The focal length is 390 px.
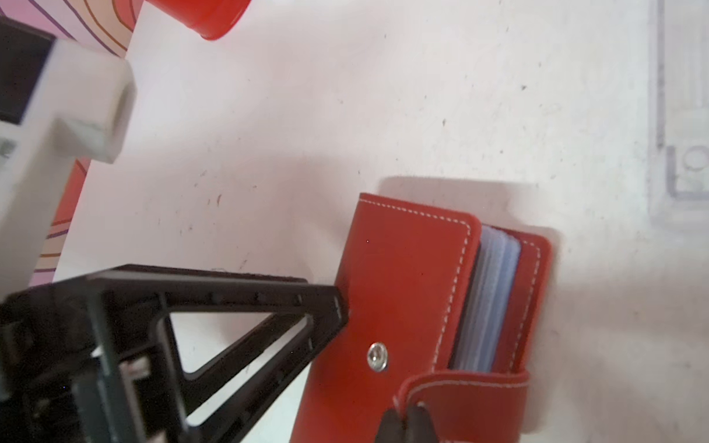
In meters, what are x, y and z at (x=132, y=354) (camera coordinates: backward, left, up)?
(-0.117, 0.059, -0.033)

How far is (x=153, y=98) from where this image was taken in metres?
0.416

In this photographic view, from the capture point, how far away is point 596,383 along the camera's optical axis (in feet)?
0.374

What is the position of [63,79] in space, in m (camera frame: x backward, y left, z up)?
(-0.135, 0.090, 0.042)

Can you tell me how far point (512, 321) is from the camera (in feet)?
0.420

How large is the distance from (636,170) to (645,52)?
4.1 cm

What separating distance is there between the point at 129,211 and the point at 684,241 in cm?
40.9

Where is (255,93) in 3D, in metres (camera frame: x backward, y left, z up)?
(-0.287, 0.068, 0.085)

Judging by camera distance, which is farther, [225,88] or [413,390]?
[225,88]

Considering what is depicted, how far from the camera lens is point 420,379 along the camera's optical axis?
0.350ft

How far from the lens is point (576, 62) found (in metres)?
0.138

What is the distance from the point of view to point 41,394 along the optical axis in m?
0.119

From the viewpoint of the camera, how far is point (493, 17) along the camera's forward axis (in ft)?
0.548

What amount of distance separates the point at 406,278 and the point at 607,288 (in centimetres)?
6.7

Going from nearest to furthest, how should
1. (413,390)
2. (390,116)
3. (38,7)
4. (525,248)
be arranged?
1. (413,390)
2. (525,248)
3. (390,116)
4. (38,7)

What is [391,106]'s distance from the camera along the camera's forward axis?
19.7 cm

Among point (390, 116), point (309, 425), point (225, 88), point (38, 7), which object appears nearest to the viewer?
point (309, 425)

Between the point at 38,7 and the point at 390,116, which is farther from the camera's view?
the point at 38,7

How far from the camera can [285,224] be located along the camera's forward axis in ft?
0.760

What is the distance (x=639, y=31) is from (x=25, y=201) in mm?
207

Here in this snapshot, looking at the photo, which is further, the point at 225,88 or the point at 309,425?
the point at 225,88

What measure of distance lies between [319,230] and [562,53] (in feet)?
0.451

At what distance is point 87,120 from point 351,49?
140 millimetres
